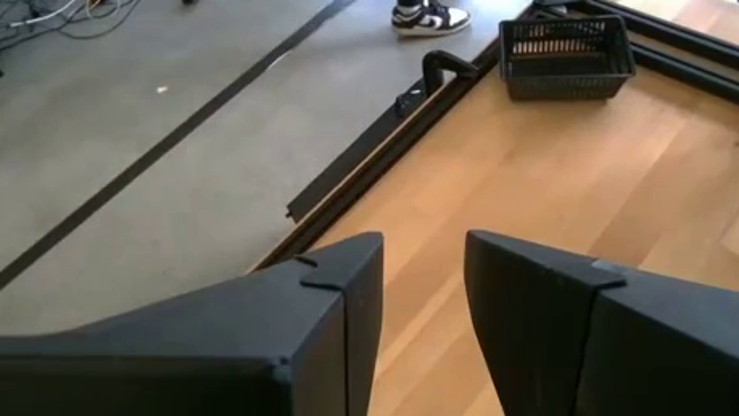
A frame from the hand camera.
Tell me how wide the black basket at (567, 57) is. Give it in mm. About 164 mm
